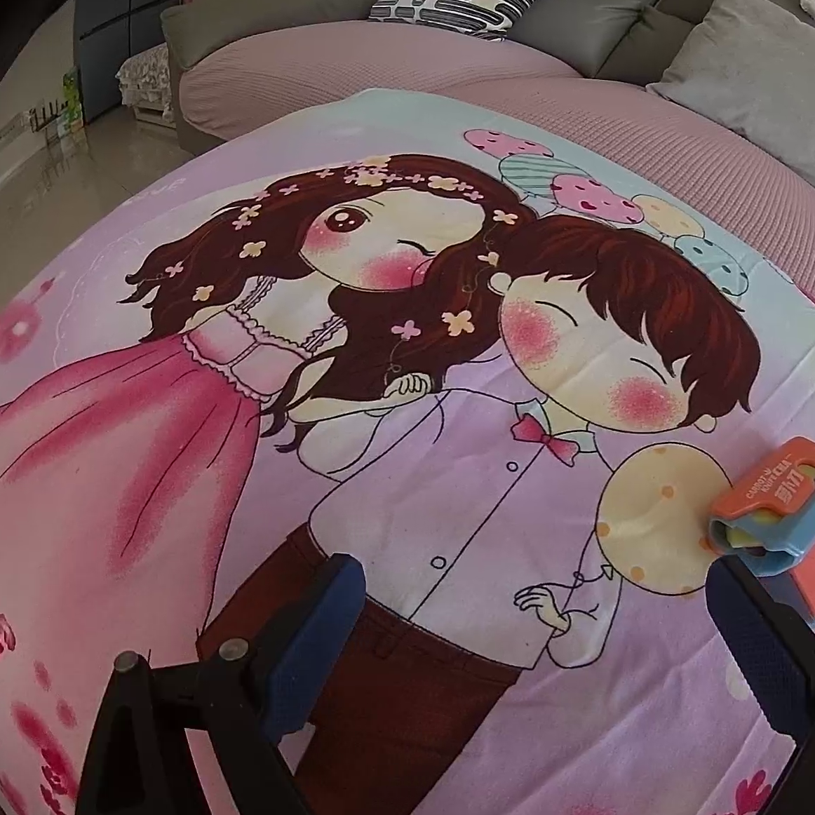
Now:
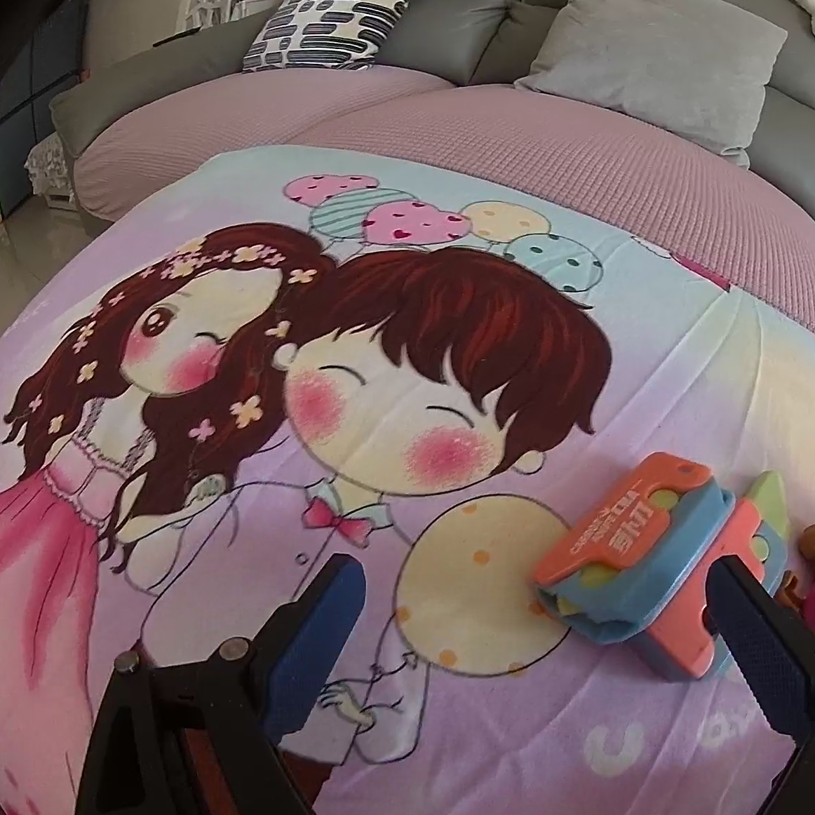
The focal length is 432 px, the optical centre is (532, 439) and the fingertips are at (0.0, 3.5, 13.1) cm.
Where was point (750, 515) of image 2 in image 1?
out of view
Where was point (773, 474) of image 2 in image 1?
out of view
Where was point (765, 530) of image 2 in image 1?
out of view
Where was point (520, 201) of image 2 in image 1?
[676, 203]
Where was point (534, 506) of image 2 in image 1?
[708, 459]
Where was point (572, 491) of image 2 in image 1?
[735, 454]
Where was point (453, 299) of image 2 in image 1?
[641, 275]
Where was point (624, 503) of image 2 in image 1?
[781, 468]
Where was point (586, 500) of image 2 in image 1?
[744, 465]
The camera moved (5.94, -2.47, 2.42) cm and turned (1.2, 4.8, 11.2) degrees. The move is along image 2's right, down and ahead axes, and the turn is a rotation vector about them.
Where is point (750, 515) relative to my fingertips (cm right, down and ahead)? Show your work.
In image 1: out of view, so can't triangulate
Depth ≈ 14.9 cm
Right of the camera ≈ 8.4 cm
Down from the camera ≈ 2.9 cm
From the fingertips = (right, down, depth) − fingertips = (8.4, 2.9, 14.9) − (0.0, 3.5, 13.1) = (8.4, -0.6, 1.8) cm
Would the fingertips close on that exact spot? no
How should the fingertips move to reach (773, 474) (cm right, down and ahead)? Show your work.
In image 1: out of view, so can't triangulate
Depth ≈ 17.1 cm
Right of the camera ≈ 10.8 cm
Down from the camera ≈ 1.6 cm
From the fingertips = (right, down, depth) − fingertips = (10.8, 1.6, 17.1) − (0.0, 3.5, 13.1) = (10.8, -1.9, 4.0) cm
Would the fingertips close on that exact spot? no
